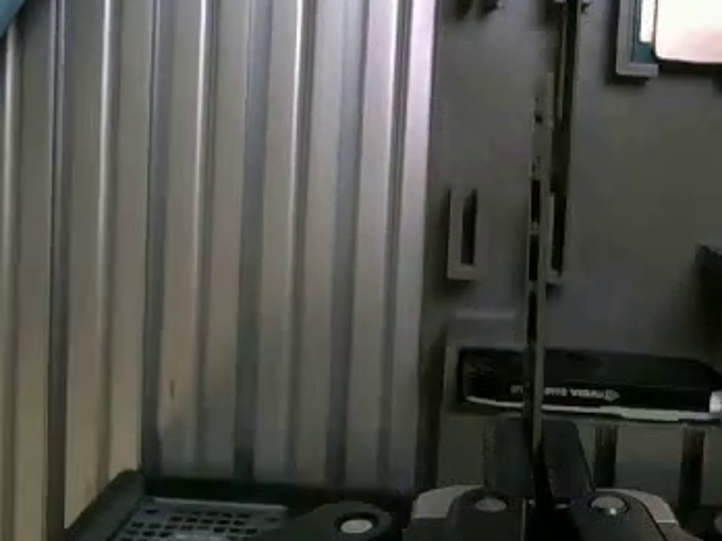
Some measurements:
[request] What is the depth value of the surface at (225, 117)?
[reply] Roughly 34.7cm.
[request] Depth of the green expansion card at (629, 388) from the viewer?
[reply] Roughly 27.1cm.
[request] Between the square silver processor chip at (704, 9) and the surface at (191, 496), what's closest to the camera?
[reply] The square silver processor chip at (704, 9).
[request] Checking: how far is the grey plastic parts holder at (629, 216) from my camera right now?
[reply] Roughly 33.2cm.
